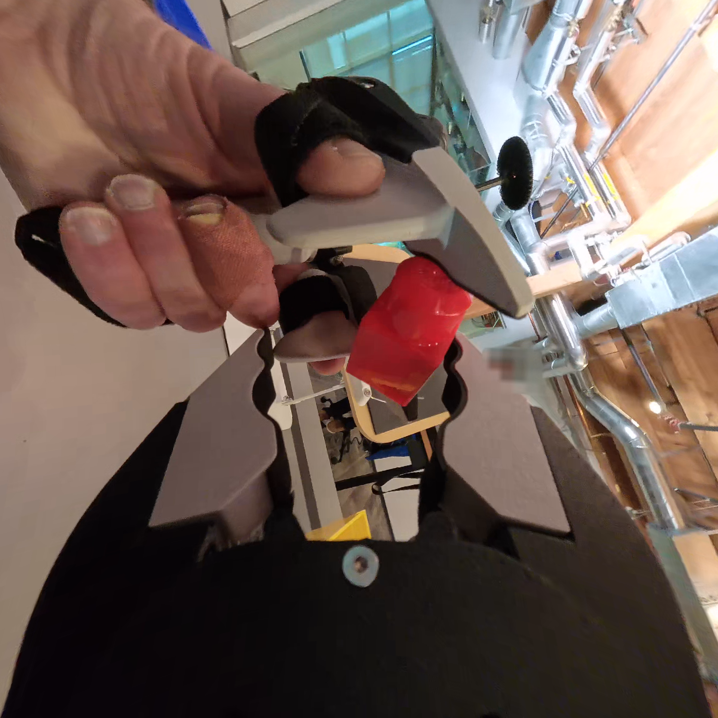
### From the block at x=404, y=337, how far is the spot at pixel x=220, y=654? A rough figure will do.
around 89 millimeters

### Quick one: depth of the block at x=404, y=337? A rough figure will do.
around 107 millimeters

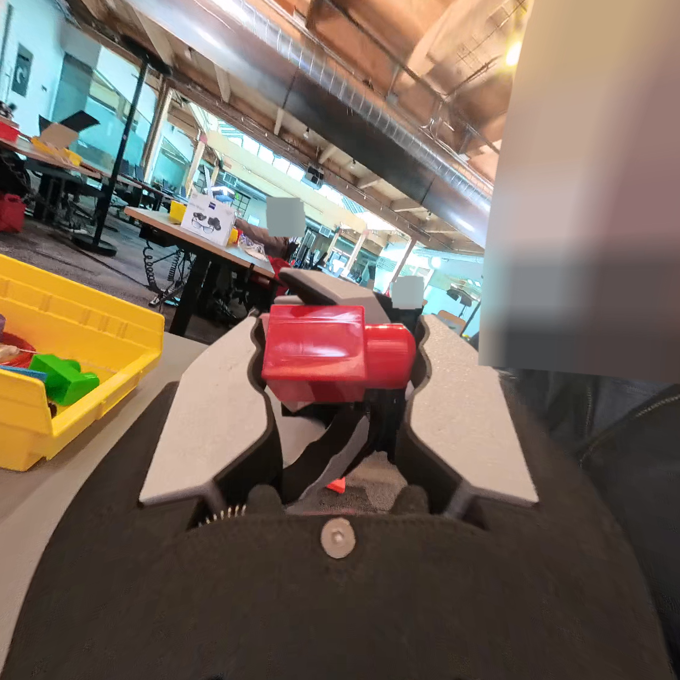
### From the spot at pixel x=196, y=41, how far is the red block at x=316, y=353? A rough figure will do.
around 4743 millimeters

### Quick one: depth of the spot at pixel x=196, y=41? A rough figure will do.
around 3141 millimeters

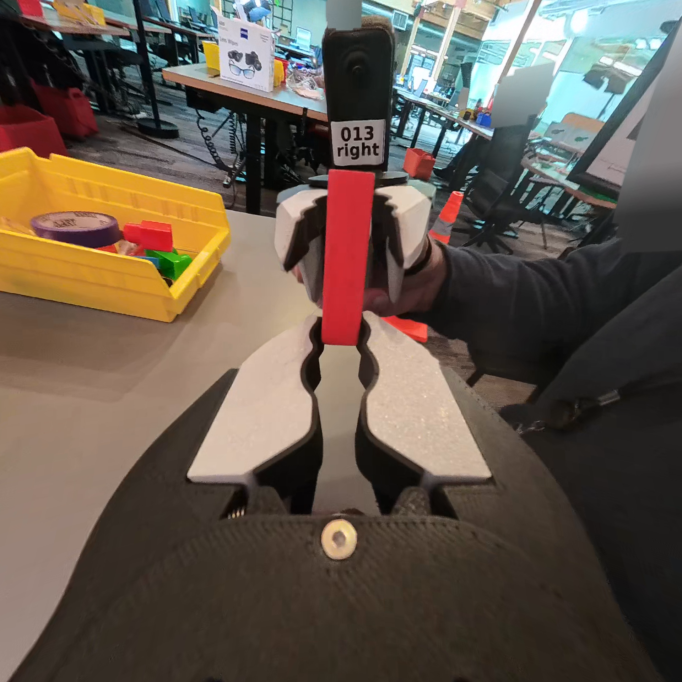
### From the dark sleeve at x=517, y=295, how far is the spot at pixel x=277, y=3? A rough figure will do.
around 7440 millimeters

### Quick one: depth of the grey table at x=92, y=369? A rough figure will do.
around 315 millimeters

